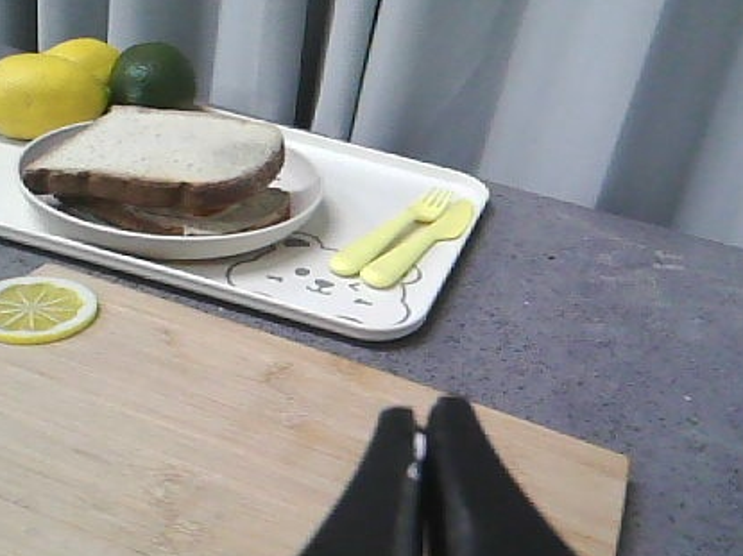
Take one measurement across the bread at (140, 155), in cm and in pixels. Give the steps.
Physical size ~ 14.1 cm
Opposite edges: (60, 144), (276, 174)
Apparent size = sqrt((276 - 60)**2 + (174 - 144)**2) = 218 px
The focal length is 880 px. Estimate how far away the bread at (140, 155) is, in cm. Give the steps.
Distance from the camera = focal length * physical size / apparent size = 880 * 14.1 / 218 = 56.9 cm
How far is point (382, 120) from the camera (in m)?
0.77
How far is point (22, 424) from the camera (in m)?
0.37
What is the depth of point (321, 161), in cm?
71.3
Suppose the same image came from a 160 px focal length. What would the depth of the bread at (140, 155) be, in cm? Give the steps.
Distance from the camera = focal length * physical size / apparent size = 160 * 14.1 / 218 = 10.3 cm
